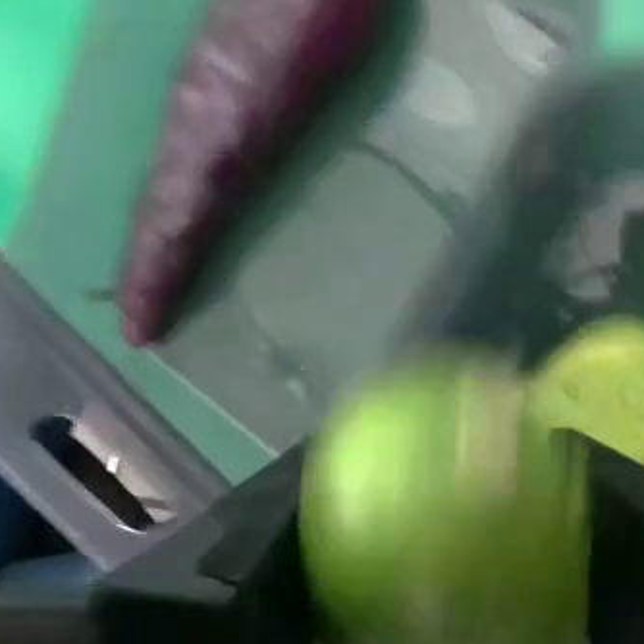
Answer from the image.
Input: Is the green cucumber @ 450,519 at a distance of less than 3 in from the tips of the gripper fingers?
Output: Yes
